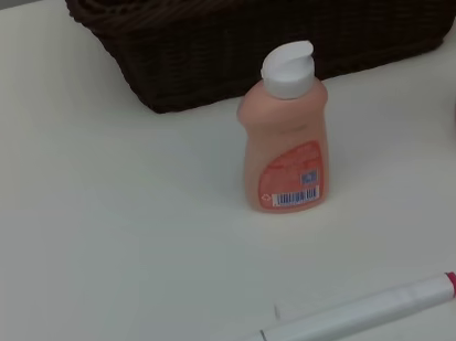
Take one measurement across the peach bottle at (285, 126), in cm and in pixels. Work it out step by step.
Actual span ≈ 4.8 cm
Edge pixels: (244, 127), (325, 126)
Span in the image = sqrt((325 - 244)^2 + (127 - 126)^2) = 81 px
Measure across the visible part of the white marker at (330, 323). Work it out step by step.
Actual span ≈ 1.7 cm
Edge pixels: (327, 311), (336, 339)
Span in the image = sqrt((336 - 327)^2 + (339 - 311)^2) = 29 px
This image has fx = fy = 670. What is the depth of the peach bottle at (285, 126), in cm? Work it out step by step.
Distance = focal length * actual span / span in the image = 670 * 4.8 / 81 = 39.7 cm
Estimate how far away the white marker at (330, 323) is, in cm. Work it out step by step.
Distance = focal length * actual span / span in the image = 670 * 1.7 / 29 = 39.3 cm
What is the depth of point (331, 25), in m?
0.47
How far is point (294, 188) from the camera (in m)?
0.43
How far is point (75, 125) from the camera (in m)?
0.51
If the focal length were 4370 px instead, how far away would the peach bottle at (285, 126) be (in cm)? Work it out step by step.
Distance = focal length * actual span / span in the image = 4370 * 4.8 / 81 = 259.0 cm
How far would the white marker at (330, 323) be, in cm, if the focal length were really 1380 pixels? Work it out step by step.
Distance = focal length * actual span / span in the image = 1380 * 1.7 / 29 = 80.9 cm
